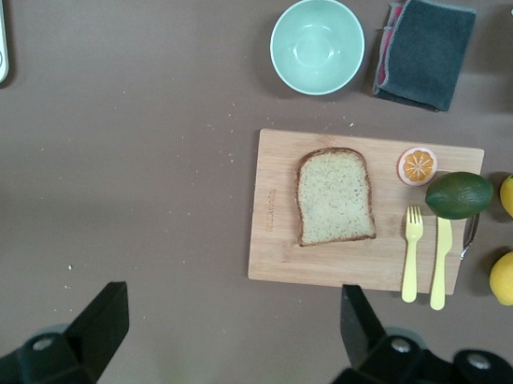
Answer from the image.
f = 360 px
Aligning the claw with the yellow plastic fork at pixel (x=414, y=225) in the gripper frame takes 9.5 inches right and 3.1 inches down.
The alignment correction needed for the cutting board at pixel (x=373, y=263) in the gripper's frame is 7.4 inches right and 5.7 inches down.
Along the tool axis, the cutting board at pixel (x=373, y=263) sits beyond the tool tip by 15.1 inches.
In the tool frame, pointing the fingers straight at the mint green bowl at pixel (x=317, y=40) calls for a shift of 3.5 inches right and 7.3 inches up.
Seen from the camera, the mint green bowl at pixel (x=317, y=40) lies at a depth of 19.4 inches.
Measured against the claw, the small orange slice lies right.
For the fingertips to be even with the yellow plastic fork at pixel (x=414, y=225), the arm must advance 14.3 inches.
